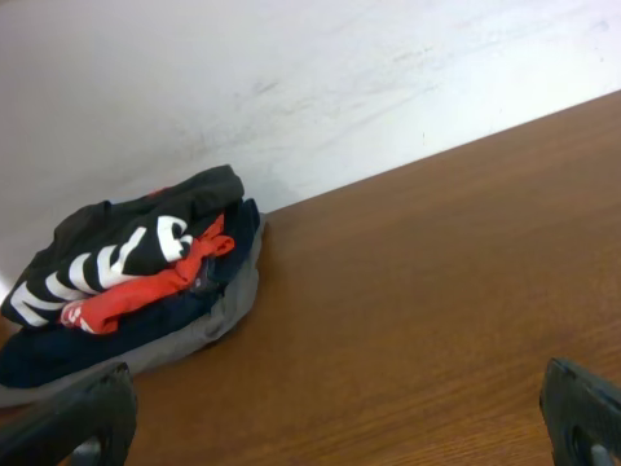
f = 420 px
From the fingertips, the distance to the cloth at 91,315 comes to 37.5 cm.
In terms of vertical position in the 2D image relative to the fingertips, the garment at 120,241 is further up.
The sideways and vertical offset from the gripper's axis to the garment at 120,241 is 21.6 cm to the left and 11.4 cm down.
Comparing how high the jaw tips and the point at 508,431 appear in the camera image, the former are higher.
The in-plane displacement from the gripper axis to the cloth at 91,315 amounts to 23.3 cm to the left and 16.6 cm down.
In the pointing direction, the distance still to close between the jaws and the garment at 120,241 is 29.1 cm.
